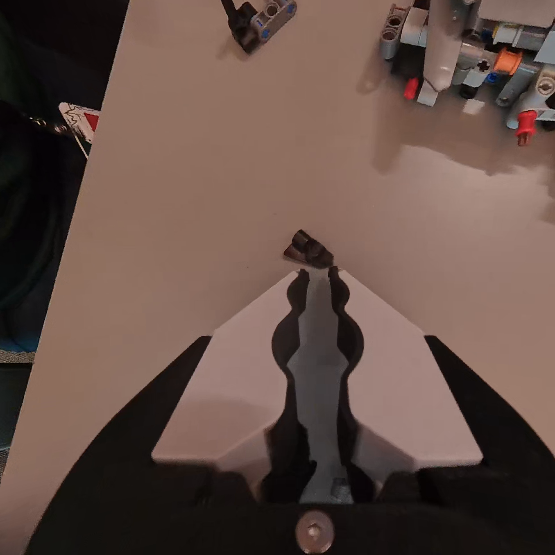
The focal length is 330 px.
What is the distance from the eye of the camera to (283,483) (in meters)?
0.16

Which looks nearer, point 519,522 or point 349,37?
point 519,522

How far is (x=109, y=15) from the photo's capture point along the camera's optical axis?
394mm

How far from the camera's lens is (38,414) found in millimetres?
192

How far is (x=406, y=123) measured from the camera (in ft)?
0.52

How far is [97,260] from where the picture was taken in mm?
190

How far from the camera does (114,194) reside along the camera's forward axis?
0.19 m

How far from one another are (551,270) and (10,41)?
0.45 metres

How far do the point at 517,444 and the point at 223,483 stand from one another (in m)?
0.06

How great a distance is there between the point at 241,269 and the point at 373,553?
5.51 inches

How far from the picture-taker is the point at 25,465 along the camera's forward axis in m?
0.19

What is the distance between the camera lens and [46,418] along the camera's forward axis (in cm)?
19.1

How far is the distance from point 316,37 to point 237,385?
0.564 feet

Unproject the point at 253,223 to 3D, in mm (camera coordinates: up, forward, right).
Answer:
(26, 172, -10)

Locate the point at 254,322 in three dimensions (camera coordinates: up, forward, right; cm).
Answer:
(-1.4, 10.0, -0.6)

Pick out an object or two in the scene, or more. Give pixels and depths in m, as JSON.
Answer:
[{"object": "table", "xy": [415, 234], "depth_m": 0.153}]
